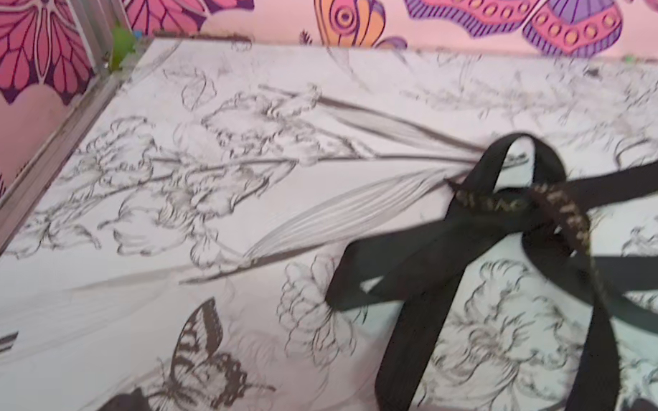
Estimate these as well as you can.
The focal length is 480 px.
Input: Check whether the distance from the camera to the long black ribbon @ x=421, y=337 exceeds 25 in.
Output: Nope.
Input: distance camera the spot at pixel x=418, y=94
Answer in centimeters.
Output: 40.1 cm.
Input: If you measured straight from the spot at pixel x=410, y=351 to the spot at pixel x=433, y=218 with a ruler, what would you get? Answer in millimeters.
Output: 89 mm.
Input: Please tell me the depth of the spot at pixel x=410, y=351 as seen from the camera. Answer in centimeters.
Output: 26.1 cm.
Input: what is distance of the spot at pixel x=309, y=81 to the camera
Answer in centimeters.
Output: 41.8 cm.
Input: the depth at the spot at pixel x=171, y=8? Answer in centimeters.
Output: 48.8 cm.
